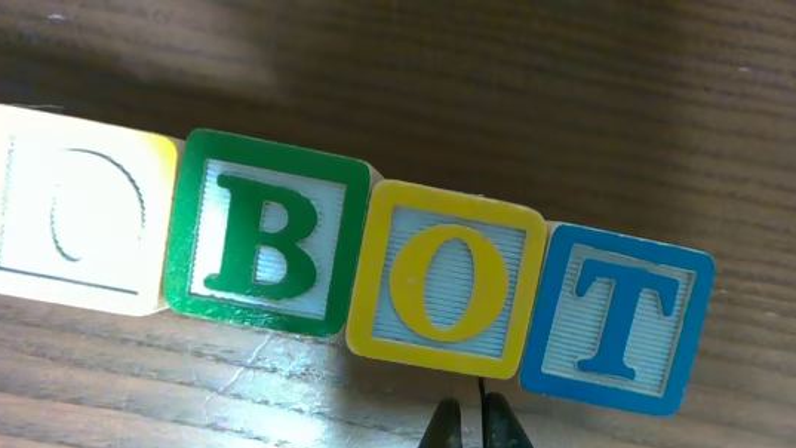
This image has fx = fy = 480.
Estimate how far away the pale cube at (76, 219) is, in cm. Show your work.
Actual size ≈ 2.9 cm
Edge pixels: (68, 304), (87, 121)
Size in pixels = √((87 − 68)² + (304 − 121)²) = 184 px
Distance = focal length × actual size / size in pixels = 480 × 2.9 / 184 = 7.6 cm
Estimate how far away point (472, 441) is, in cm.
11.4
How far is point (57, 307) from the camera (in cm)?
10.5
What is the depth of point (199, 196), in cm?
7.6
